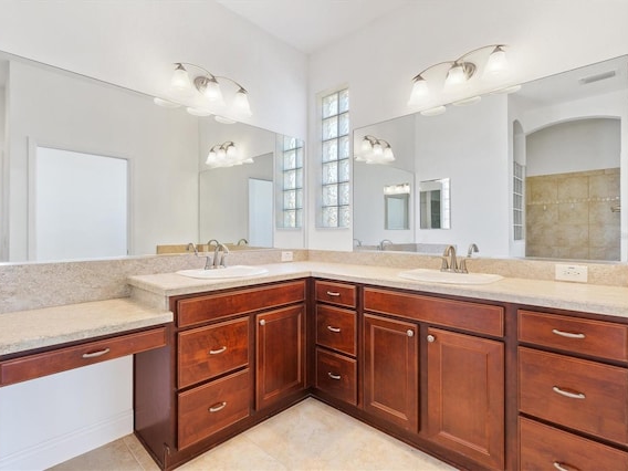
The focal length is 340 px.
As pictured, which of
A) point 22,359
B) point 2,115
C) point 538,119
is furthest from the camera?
point 538,119

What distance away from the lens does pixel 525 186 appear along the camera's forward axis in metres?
2.02

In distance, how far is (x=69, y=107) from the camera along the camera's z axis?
1761mm

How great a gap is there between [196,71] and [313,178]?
51.0 inches

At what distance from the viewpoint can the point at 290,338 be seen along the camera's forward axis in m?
2.17

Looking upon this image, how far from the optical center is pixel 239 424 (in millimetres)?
1909

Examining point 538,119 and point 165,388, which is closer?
point 165,388

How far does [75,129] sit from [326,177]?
1.90 m

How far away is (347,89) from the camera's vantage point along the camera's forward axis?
9.50 feet

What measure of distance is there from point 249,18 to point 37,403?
9.27 ft

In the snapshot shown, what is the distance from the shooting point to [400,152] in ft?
8.41

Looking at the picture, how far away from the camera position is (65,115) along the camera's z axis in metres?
1.76

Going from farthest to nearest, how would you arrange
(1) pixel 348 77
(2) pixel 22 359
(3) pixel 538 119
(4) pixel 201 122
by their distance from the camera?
(1) pixel 348 77 → (4) pixel 201 122 → (3) pixel 538 119 → (2) pixel 22 359

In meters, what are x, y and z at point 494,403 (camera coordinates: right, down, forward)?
(0.82, 0.76, 1.55)

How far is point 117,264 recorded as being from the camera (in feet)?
6.21

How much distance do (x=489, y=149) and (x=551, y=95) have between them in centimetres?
40

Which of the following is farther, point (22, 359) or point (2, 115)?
point (2, 115)

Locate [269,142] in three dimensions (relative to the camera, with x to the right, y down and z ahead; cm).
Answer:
(-38, -79, 283)

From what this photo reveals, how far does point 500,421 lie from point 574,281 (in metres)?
0.85

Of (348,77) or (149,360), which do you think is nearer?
(149,360)

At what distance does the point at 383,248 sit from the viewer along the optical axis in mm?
2635

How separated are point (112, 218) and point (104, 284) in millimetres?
389

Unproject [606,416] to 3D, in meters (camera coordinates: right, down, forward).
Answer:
(1.09, 0.68, 1.29)
